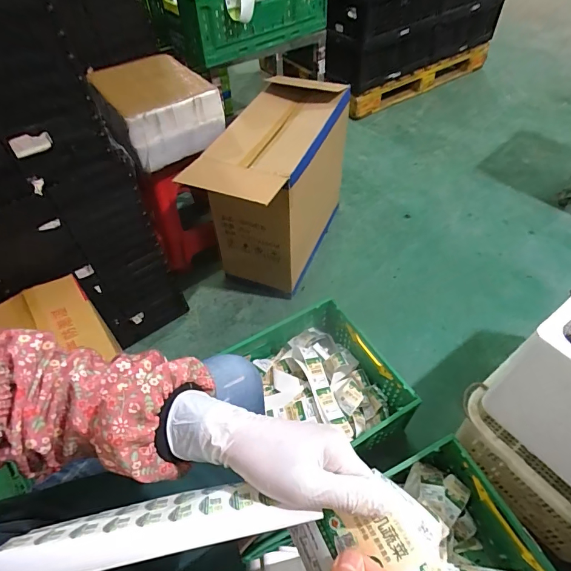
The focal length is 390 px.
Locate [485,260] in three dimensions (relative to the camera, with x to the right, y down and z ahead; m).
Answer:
(0.767, -0.094, 1.476)

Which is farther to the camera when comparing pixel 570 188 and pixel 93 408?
pixel 570 188

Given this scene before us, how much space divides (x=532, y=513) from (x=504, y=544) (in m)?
0.103

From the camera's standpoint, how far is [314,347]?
1180 millimetres

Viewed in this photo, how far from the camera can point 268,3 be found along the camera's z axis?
4.276 ft

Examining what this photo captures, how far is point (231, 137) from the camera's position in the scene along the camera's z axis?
1.130 meters

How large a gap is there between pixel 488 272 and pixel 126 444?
146.6 centimetres

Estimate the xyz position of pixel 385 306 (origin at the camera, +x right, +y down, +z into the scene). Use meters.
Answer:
(0.353, 0.074, 1.367)

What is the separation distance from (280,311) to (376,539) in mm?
1171

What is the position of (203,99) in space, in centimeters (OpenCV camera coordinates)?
(-24.4, -55.9, 115.6)

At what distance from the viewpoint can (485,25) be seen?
2.108m

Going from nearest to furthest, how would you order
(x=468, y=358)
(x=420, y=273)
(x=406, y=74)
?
(x=468, y=358) < (x=420, y=273) < (x=406, y=74)

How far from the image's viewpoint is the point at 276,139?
1.157 meters

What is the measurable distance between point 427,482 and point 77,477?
2.602 ft

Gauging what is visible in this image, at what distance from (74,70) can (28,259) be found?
43.9cm

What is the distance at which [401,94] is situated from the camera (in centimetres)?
213.4

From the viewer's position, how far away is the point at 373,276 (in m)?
1.453

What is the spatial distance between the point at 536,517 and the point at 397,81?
1967mm

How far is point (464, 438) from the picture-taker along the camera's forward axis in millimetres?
931

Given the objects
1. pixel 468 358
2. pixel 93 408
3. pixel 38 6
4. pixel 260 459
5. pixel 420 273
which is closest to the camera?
pixel 260 459

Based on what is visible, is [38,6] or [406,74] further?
[406,74]

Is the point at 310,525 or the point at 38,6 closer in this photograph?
the point at 310,525

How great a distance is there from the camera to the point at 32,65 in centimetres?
76.7
